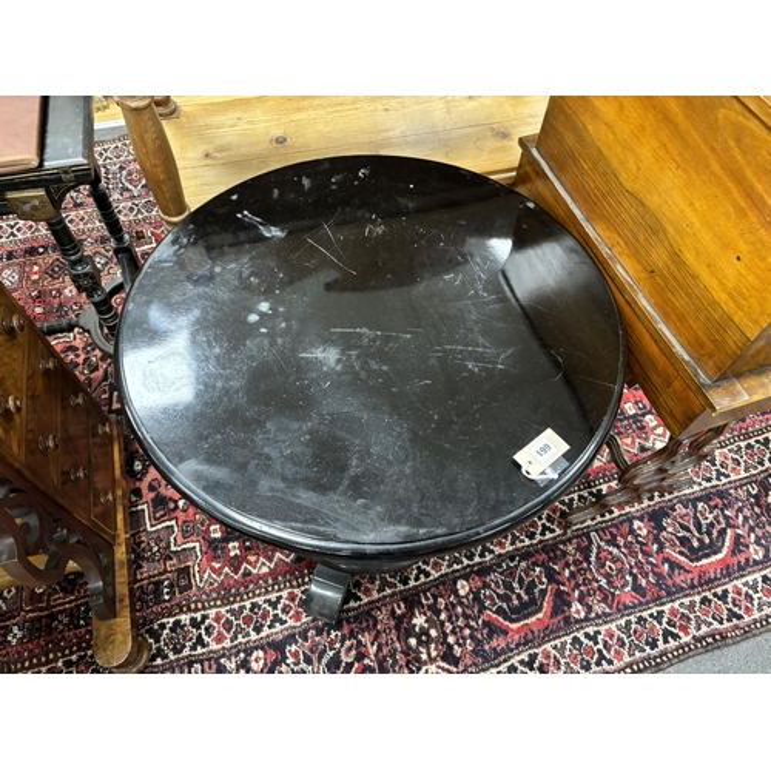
the ebonised occasional table located at <370, 360> how wide Answer: about 25.6in
How far is the ebonised occasional table located at <370, 360> from where the picture was taken? Answer: about 42.1in
